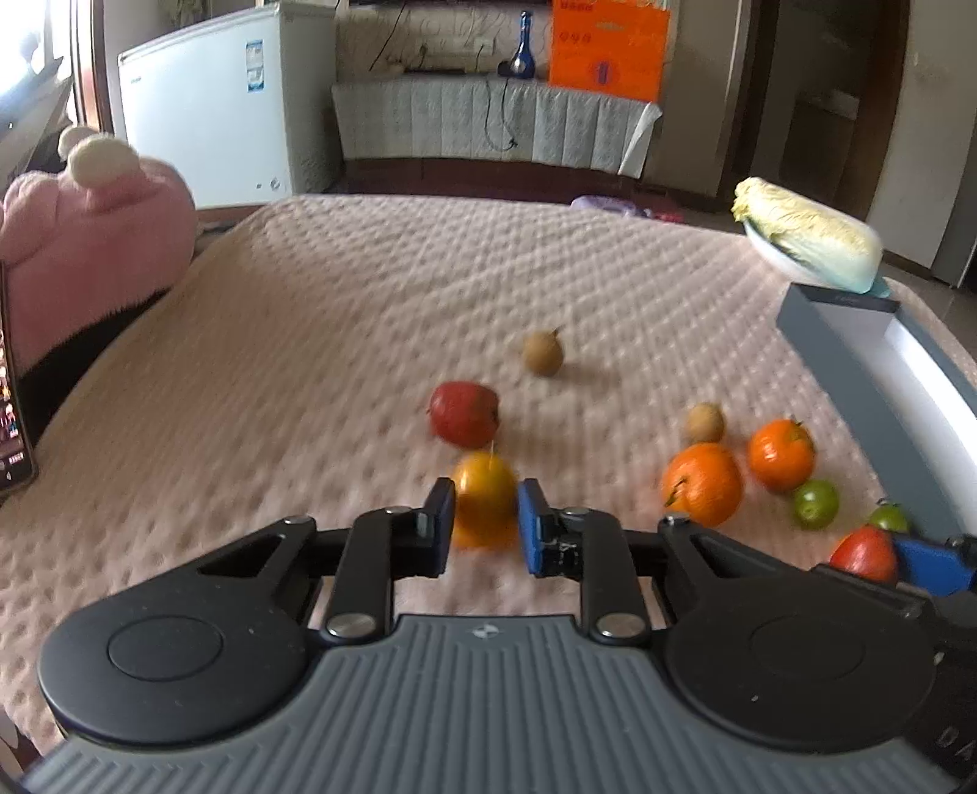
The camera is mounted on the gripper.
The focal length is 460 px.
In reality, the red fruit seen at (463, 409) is 3.3 centimeters wide.
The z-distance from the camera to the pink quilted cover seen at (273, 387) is 25.0 centimeters.
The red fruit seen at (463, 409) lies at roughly 21.3 centimeters from the camera.
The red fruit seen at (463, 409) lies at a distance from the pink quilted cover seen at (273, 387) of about 12.2 centimeters.
